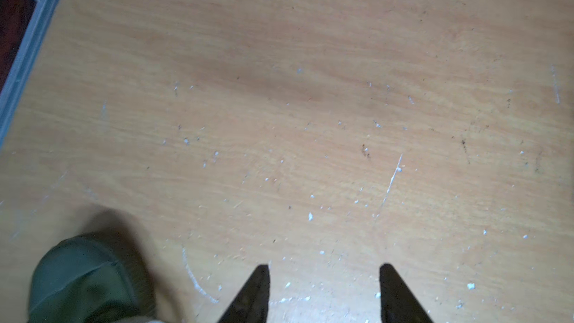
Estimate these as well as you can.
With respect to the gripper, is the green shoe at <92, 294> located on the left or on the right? Left
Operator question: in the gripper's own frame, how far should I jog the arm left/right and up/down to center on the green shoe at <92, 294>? 0.212 metres to the left / 0.132 metres down
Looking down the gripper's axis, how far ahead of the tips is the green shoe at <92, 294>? 0.074 metres
